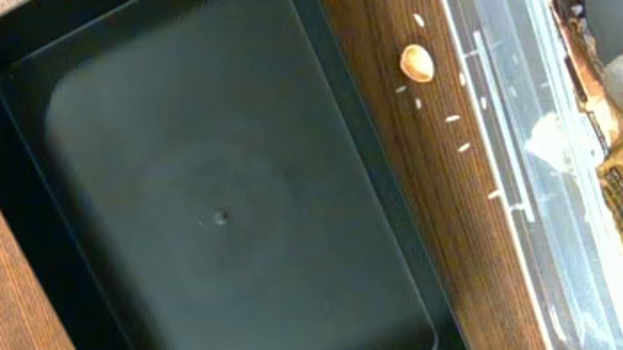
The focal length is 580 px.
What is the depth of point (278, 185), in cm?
32.0
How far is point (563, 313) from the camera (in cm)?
32.3
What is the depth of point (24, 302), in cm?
34.4
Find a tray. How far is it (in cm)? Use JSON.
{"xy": [153, 102], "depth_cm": 31.4}
